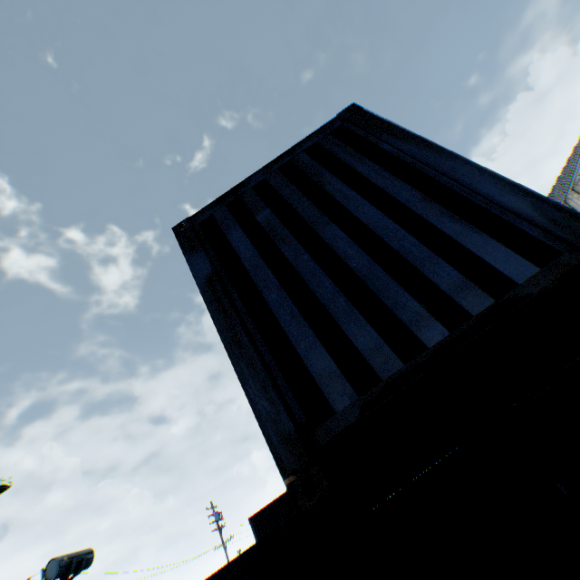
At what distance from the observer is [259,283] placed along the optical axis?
101 inches

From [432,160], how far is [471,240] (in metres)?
0.92

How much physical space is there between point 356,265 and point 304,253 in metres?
0.49

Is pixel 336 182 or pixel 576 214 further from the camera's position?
pixel 336 182

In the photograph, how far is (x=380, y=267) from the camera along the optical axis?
7.43 ft

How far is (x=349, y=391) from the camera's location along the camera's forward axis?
190 cm

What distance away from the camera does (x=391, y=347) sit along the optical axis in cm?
195

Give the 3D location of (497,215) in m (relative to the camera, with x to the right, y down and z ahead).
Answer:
(1.55, -0.56, 2.17)

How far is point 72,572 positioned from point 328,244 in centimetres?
1956

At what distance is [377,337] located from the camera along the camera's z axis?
2010mm

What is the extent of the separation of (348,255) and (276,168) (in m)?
1.56

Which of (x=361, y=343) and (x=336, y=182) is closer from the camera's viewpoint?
(x=361, y=343)

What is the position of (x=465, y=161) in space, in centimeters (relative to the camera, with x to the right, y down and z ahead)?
(150, -110, 248)

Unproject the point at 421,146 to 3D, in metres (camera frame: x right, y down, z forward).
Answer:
(1.24, -1.35, 2.73)

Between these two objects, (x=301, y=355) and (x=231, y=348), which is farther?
(x=231, y=348)

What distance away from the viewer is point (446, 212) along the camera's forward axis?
2.31m

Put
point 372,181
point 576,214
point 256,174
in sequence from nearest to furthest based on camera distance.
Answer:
1. point 576,214
2. point 372,181
3. point 256,174

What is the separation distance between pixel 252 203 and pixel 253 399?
204cm

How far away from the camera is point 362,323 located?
209 centimetres

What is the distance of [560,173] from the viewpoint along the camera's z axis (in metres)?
34.8

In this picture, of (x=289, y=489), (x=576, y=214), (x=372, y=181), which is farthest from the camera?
(x=372, y=181)

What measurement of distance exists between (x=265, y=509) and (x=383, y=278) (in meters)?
29.3

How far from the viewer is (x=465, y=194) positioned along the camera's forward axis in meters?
2.34
